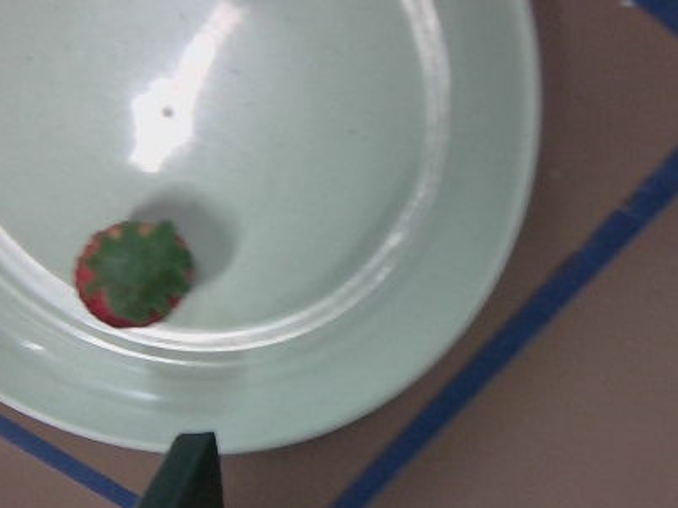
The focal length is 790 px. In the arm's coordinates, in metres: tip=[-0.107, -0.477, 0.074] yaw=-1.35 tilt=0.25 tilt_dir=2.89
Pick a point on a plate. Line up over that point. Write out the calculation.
Plate: pixel (262, 49)
Going straight down, the gripper lands at: (468, 326)
Gap right in the picture ~ -0.055 m
Gap up in the picture ~ 0.067 m
Picture right, in the arm's axes = (cos(yaw), sin(yaw)) = (cos(-1.35), sin(-1.35)) = (0.219, -0.976)
Picture up, in the arm's axes = (-sin(yaw), cos(yaw)) = (0.976, 0.219)
Move = gap right * picture right + gap up * picture up = -0.055 * (0.219, -0.976) + 0.067 * (0.976, 0.219) = (0.053, 0.068) m
Target = tip + move = (-0.107, -0.477) + (0.053, 0.068) = (-0.054, -0.409) m
Length of the move = sqrt(0.053**2 + 0.068**2) = 0.086 m
Lined up to begin with (within 0.02 m)? 0.086 >= 0.02, so no
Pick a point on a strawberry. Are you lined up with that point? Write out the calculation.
Strawberry: pixel (135, 265)
Going straight down, the gripper lands at: (468, 326)
Gap right in the picture ~ -0.088 m
Gap up in the picture ~ 0.014 m
Picture right, in the arm's axes = (cos(yaw), sin(yaw)) = (cos(-1.35), sin(-1.35)) = (0.219, -0.976)
Picture up, in the arm's axes = (-sin(yaw), cos(yaw)) = (0.976, 0.219)
Move = gap right * picture right + gap up * picture up = -0.088 * (0.219, -0.976) + 0.014 * (0.976, 0.219) = (-0.006, 0.089) m
Target = tip + move = (-0.107, -0.477) + (-0.006, 0.089) = (-0.113, -0.388) m
Length of the move = sqrt((-0.006)**2 + 0.089**2) = 0.089 m
Lined up (within 0.02 m)? 0.089 >= 0.02, so no
